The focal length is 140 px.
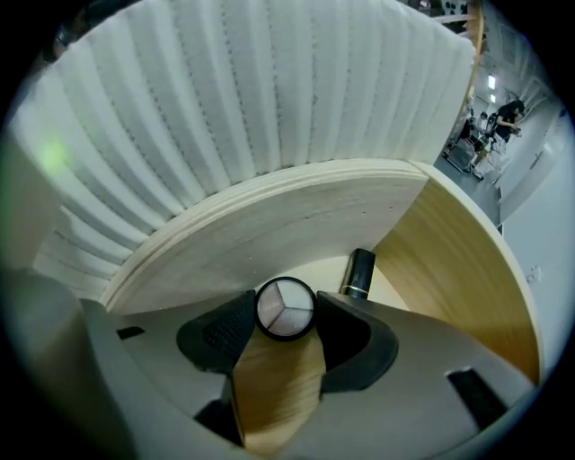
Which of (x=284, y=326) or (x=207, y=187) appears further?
(x=284, y=326)

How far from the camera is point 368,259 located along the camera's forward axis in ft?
0.376

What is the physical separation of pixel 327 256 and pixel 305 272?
0.086 feet

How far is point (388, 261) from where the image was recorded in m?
0.108

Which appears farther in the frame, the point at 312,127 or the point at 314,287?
the point at 314,287

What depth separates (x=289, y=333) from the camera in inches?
3.26

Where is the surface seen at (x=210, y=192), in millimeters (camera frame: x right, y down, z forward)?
(-33, -15, 53)

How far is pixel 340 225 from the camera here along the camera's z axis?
0.089 metres

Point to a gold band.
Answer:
(355, 288)

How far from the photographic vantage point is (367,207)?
0.077 metres

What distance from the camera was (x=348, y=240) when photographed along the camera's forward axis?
108 mm

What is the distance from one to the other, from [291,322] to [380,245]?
0.335ft

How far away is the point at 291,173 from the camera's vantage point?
5.6 centimetres

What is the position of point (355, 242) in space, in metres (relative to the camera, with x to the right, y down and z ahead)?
(0.061, 0.013, 0.113)

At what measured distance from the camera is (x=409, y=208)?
0.072 meters

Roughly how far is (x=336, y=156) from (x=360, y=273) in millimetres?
100

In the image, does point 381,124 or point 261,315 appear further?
point 261,315

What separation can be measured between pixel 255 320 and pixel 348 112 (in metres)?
0.134
